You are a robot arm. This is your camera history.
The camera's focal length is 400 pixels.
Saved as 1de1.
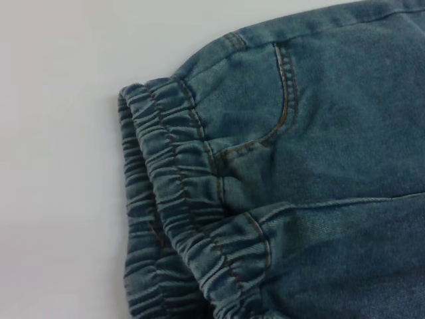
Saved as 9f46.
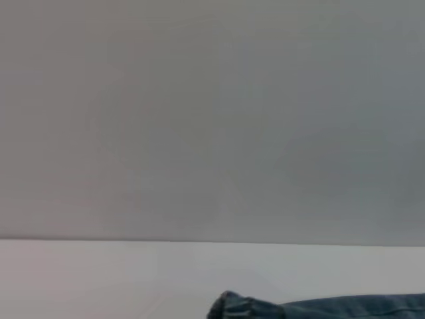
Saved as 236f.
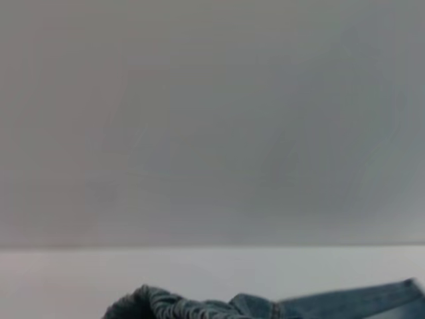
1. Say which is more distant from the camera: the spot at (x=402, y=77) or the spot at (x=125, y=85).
spot at (x=402, y=77)
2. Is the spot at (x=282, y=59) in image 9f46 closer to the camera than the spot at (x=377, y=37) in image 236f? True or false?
true
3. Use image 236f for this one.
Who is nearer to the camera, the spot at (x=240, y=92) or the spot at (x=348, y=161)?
spot at (x=240, y=92)
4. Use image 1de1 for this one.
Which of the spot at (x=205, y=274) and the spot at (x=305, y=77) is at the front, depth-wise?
spot at (x=205, y=274)
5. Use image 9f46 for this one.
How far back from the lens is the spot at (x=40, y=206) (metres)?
0.346
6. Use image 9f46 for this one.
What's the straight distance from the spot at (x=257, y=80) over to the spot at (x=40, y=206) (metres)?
0.209
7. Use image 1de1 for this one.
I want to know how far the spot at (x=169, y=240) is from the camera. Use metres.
0.237
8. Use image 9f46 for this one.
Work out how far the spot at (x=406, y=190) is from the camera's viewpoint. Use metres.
0.376
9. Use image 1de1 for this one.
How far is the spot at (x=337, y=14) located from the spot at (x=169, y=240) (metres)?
0.211
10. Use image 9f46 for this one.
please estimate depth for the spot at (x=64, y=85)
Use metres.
0.282
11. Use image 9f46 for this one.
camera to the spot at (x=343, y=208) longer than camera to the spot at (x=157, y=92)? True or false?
true
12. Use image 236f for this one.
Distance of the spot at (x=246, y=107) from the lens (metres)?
0.333
